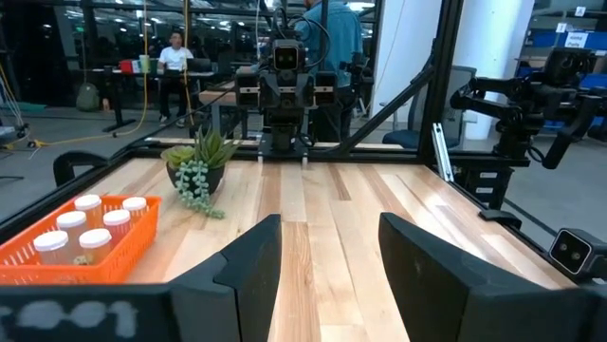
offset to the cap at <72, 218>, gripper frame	left: 27.1cm, down: 10.7cm, forward: 20.4cm
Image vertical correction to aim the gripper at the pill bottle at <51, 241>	down
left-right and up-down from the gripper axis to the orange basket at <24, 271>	left: 26.7cm, down: 12.2cm
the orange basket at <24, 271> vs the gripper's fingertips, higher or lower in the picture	lower
